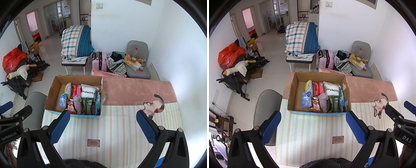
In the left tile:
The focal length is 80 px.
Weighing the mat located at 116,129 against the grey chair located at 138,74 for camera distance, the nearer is the mat.
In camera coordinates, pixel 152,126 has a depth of 69 millimetres.
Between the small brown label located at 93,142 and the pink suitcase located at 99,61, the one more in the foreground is the small brown label.
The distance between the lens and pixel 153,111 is 513 millimetres.
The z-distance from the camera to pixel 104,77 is 649 millimetres.
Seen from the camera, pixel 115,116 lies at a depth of 490 millimetres.
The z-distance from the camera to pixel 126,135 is 426 millimetres.
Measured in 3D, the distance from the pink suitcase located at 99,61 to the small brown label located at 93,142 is 1020 millimetres.
